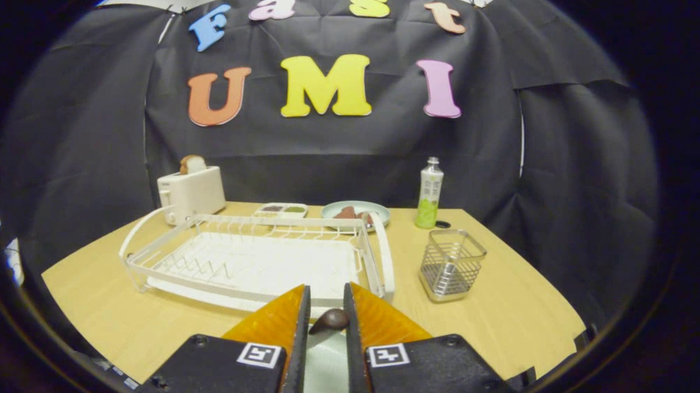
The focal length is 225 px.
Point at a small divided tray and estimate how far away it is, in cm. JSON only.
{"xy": [280, 208], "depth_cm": 68.1}
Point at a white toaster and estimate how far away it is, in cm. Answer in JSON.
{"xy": [192, 193], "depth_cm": 52.3}
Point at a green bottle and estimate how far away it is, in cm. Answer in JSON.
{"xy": [430, 193], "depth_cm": 53.2}
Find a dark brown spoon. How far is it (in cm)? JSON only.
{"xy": [330, 320], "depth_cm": 10.2}
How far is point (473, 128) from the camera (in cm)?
72.4
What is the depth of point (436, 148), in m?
0.765
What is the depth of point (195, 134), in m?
0.766
